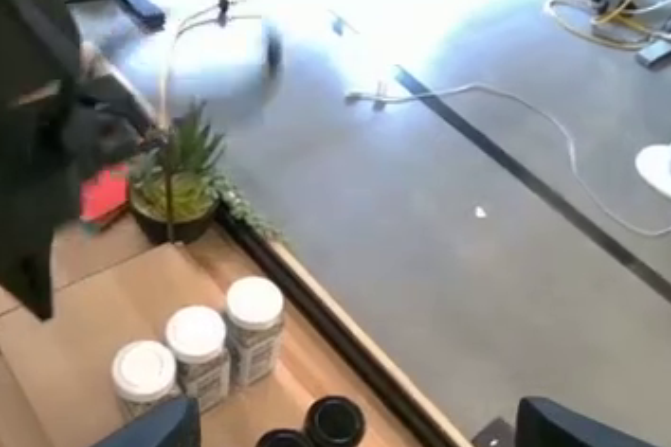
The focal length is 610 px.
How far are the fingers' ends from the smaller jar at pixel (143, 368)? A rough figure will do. It's 0.36 m.
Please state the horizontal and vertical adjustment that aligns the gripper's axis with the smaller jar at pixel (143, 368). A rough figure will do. To line the gripper up with the smaller jar at pixel (143, 368) in its own frame, it should move 0.13 m to the left and 0.14 m down.
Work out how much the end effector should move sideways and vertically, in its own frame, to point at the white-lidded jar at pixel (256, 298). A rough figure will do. Go 0.05 m to the left and 0.10 m down.
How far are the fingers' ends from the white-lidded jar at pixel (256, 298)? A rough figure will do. It's 0.39 m.
